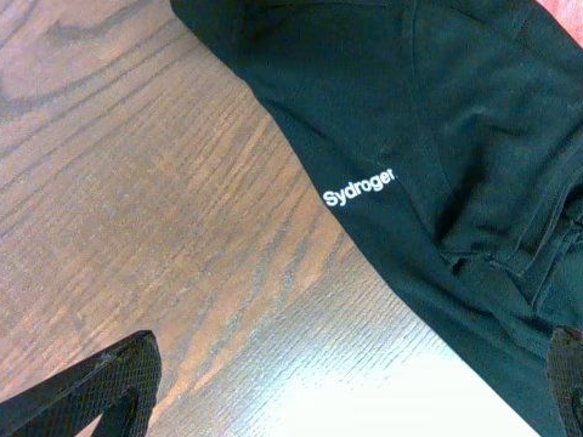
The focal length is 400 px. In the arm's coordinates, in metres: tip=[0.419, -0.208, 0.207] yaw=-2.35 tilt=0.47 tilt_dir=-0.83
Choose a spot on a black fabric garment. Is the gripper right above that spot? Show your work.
Black fabric garment: at (468, 135)
Going straight down, the gripper lands at: (343, 273)
Offset right in the picture ≈ 0.092 m
Offset up in the picture ≈ 0.106 m
Picture right, in the arm's axes = (cos(yaw), sin(yaw)) = (cos(-2.35), sin(-2.35)) = (-0.703, -0.711)
Picture up, in the arm's axes = (-sin(yaw), cos(yaw)) = (0.711, -0.703)
Move = offset right × picture right + offset up × picture up = 0.092 × (-0.703, -0.711) + 0.106 × (0.711, -0.703) = (0.011, -0.140) m
Goal = tip + move = (0.419, -0.208) + (0.011, -0.140) = (0.430, -0.348) m
Distance to move = √(0.011² + (-0.140)²) = 0.140 m
Lined up (within 0.02 m)? 0.140 ≥ 0.02, so no
